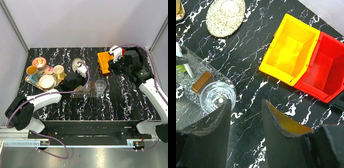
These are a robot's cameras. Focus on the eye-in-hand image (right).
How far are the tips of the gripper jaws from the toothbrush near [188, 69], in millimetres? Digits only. 211
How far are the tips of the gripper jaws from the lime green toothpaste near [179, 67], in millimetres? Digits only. 286
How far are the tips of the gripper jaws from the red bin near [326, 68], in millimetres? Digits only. 433
